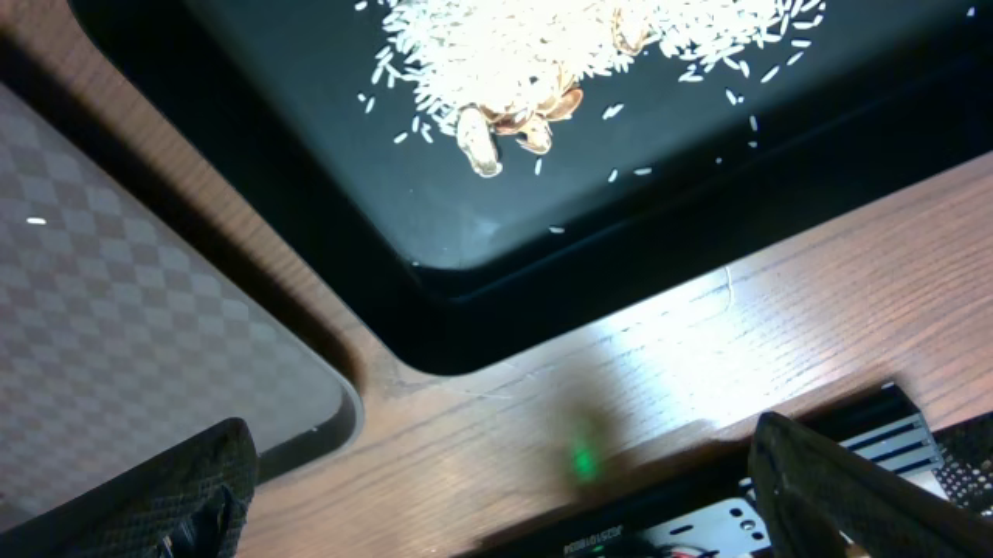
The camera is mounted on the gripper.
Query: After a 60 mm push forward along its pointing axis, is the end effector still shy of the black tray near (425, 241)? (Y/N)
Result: Y
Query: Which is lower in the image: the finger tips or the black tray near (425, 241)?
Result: the finger tips
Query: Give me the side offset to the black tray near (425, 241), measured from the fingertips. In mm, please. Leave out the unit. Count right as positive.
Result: -30
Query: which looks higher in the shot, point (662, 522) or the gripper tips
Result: the gripper tips
